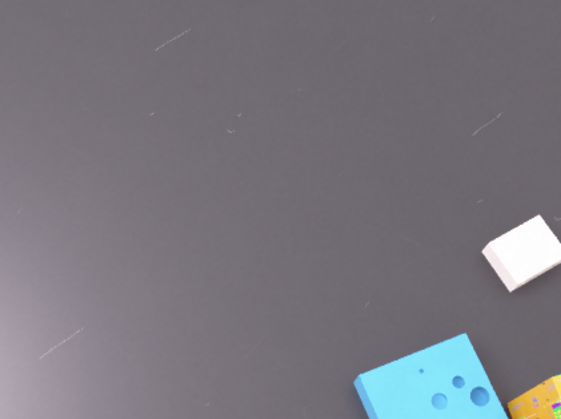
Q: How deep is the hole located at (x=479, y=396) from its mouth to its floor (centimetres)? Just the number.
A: 1.3
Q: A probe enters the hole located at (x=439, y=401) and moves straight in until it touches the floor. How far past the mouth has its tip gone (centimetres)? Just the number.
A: 0.6
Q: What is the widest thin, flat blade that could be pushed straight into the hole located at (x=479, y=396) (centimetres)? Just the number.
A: 2.0
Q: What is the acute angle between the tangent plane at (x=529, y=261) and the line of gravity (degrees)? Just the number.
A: 90
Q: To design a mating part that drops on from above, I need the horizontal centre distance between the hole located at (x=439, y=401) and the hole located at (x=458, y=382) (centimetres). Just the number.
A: 2.9
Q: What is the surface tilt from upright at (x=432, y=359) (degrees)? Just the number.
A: 90
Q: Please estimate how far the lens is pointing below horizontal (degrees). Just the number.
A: 65
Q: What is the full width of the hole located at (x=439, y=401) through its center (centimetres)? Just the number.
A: 1.7
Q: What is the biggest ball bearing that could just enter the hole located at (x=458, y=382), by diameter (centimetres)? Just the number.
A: 1.3
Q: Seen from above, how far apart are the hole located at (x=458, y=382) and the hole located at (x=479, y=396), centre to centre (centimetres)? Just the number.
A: 2.5
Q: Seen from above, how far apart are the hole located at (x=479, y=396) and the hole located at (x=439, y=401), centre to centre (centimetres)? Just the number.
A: 4.2
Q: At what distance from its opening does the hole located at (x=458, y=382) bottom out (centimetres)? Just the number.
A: 0.9
